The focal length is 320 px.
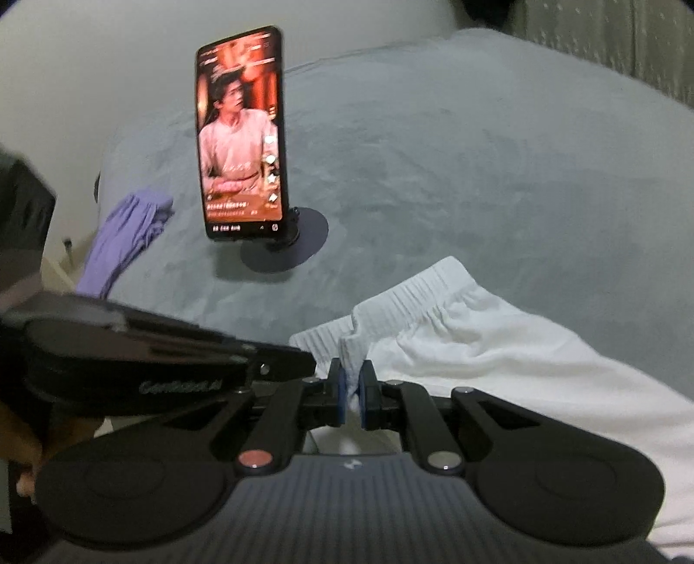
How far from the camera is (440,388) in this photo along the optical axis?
5.49 inches

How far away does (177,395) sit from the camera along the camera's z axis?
93 mm

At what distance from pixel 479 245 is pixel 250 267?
0.191m

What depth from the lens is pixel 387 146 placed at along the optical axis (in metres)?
0.367

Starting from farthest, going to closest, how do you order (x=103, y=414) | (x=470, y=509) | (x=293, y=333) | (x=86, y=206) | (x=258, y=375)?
1. (x=86, y=206)
2. (x=293, y=333)
3. (x=258, y=375)
4. (x=103, y=414)
5. (x=470, y=509)

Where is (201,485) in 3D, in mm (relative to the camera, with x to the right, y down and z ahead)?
(-26, 35, 45)

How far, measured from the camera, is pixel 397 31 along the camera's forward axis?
1.464 metres

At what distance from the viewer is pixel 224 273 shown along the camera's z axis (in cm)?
26.9

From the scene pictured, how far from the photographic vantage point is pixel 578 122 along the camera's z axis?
37.2 cm

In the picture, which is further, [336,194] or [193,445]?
[336,194]

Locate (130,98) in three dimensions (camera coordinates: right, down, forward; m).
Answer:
(-0.924, -0.796, 0.940)

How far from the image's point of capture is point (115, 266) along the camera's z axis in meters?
0.295

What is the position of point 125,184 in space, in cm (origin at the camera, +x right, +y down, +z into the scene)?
(-44.3, -20.4, 49.8)

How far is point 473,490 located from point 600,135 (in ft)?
1.779

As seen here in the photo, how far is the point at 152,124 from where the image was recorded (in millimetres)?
763

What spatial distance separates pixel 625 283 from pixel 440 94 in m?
0.458

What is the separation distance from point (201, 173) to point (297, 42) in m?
1.524

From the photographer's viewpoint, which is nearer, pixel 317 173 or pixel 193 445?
pixel 193 445

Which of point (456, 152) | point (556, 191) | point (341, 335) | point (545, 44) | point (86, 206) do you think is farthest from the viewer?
point (545, 44)

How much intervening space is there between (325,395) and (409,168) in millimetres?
291

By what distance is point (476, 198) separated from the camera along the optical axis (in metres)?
0.276

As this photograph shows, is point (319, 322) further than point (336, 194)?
No

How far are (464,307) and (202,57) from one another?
10.18 inches
